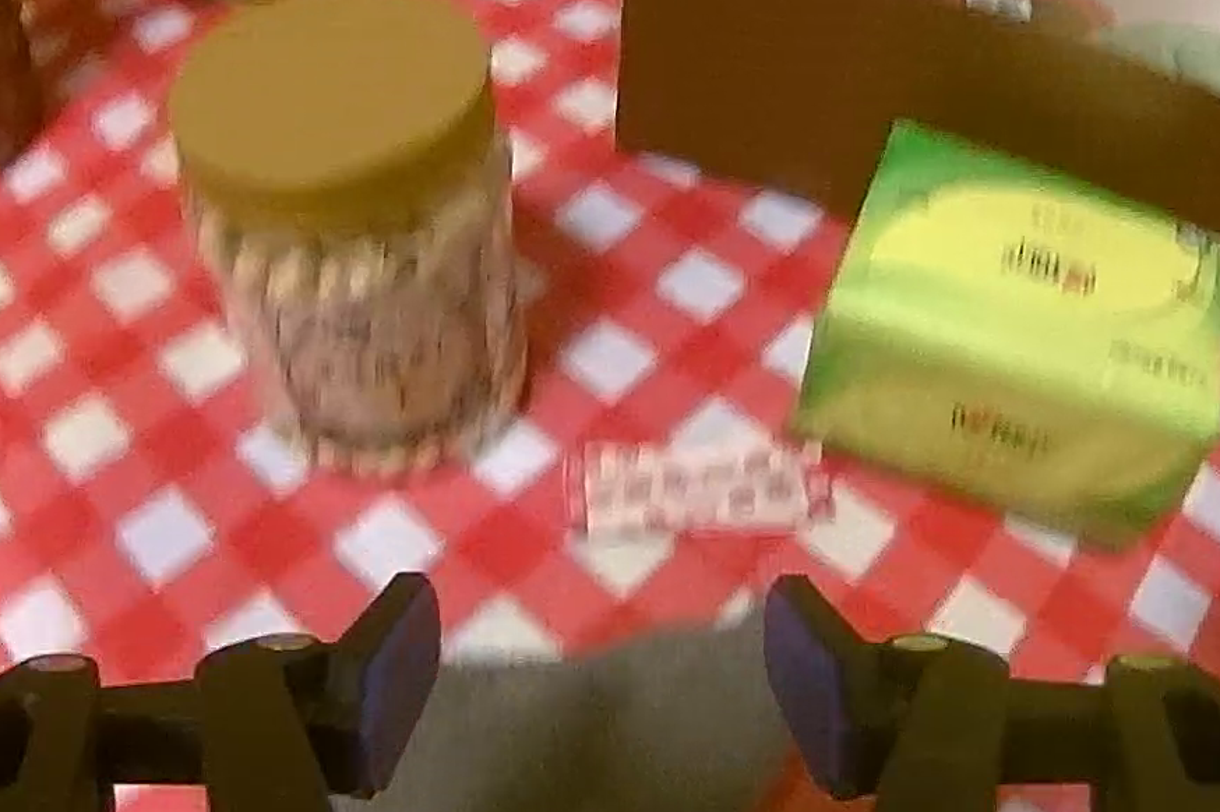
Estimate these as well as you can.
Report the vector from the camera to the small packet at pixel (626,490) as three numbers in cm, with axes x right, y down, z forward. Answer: (0.7, 4.8, 34.1)
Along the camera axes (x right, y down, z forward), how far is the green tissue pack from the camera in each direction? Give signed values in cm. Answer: (12.3, -0.2, 29.1)
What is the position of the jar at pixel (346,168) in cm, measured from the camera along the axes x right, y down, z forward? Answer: (-6.4, -4.4, 25.1)
